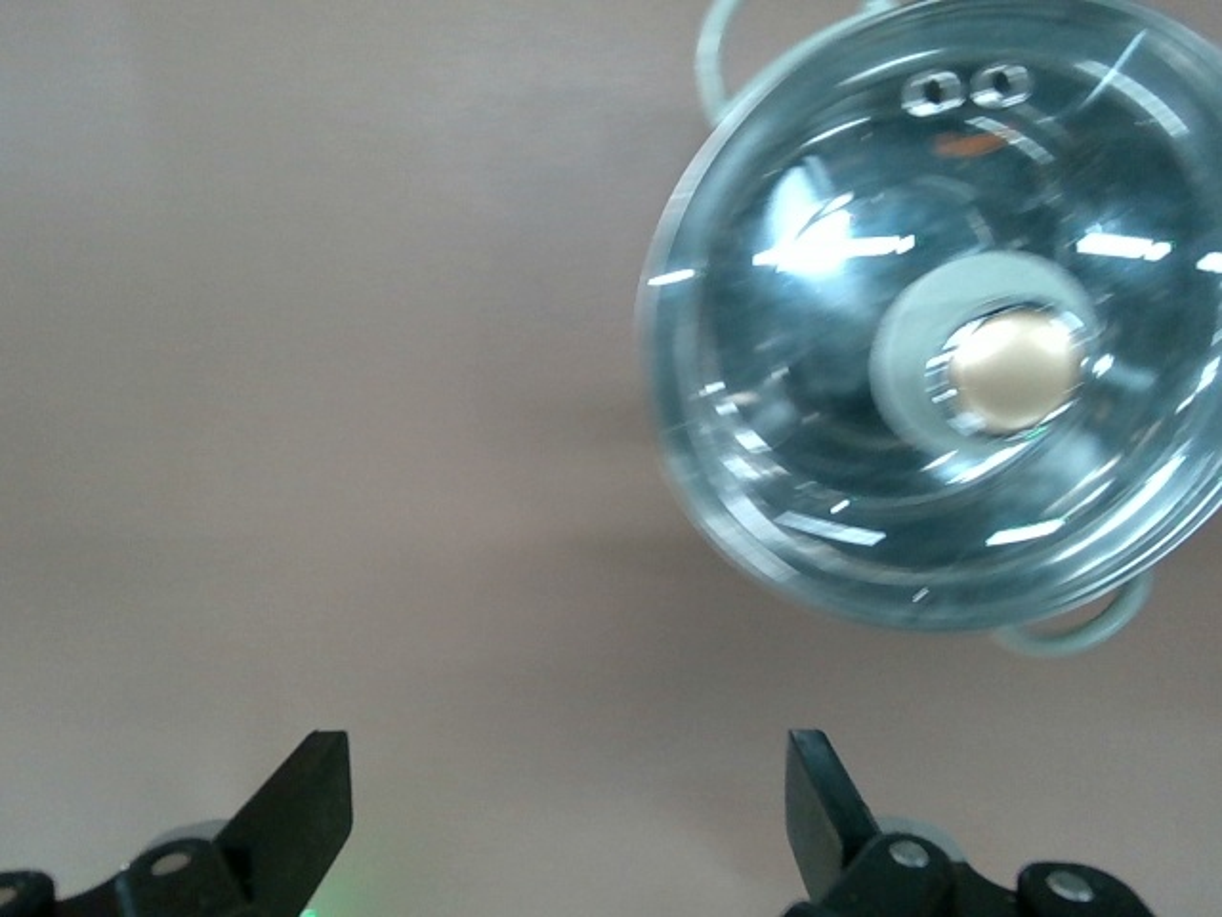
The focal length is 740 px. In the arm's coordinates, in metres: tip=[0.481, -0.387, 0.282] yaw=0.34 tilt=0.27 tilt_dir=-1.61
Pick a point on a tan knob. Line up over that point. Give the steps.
Tan knob: pixel (1016, 371)
Going straight down, the gripper lands at: (647, 411)
Offset right in the image ≈ 0.122 m
Offset up in the image ≈ 0.066 m
Image right, in the arm's axes = (cos(yaw), sin(yaw)) = (cos(0.34), sin(0.34)) = (0.943, 0.333)
Image up, in the arm's axes = (-sin(yaw), cos(yaw)) = (-0.333, 0.943)
Move = offset right × image right + offset up × image up = 0.122 × (0.943, 0.333) + 0.066 × (-0.333, 0.943) = (0.093, 0.103) m
Target = tip + move = (0.481, -0.387) + (0.093, 0.103) = (0.574, -0.284) m
Length of the move = √(0.093² + 0.103²) = 0.139 m
Lined up already (within 0.02 m)? 0.139 ≥ 0.02, so no
